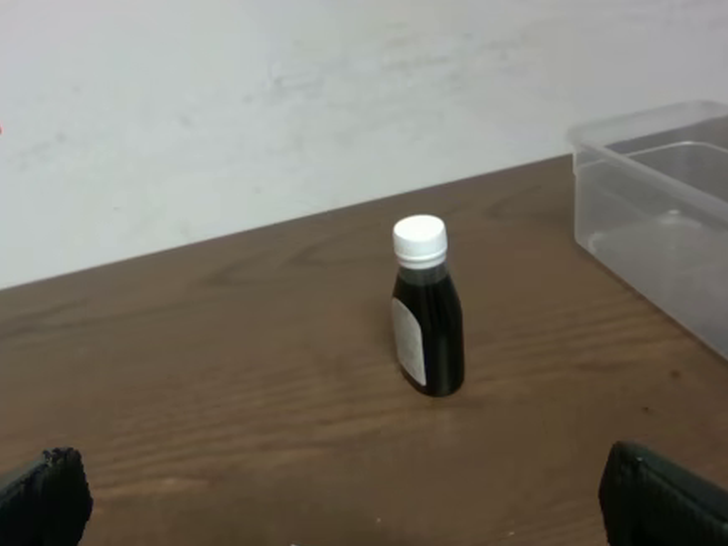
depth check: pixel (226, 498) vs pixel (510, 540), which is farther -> pixel (226, 498)
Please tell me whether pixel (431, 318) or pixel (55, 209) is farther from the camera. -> pixel (55, 209)
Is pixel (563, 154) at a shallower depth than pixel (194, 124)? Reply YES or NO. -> NO
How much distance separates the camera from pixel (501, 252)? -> about 49.3 centimetres
